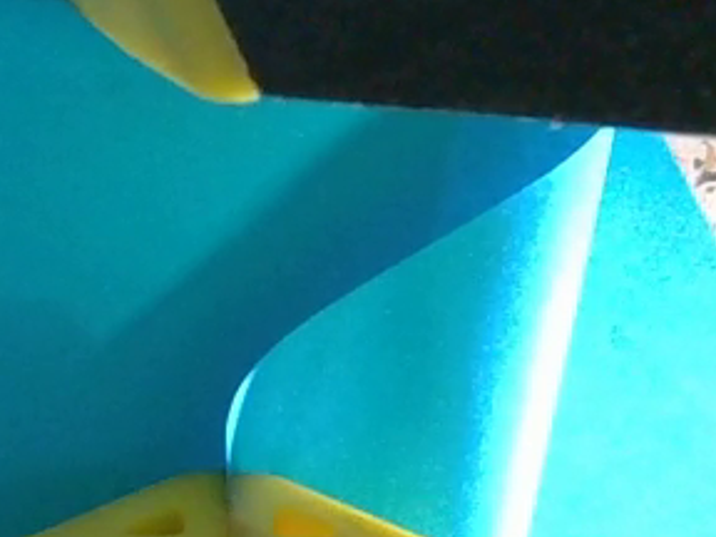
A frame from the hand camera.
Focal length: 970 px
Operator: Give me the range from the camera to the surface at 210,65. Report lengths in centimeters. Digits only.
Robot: 6.1
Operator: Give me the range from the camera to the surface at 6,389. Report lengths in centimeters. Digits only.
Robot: 8.9
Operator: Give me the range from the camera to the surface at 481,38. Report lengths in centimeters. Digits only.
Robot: 5.3
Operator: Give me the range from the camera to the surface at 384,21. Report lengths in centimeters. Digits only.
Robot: 5.5
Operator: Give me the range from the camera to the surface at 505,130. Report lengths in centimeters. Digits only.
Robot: 10.8
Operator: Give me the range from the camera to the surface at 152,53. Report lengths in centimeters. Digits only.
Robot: 6.8
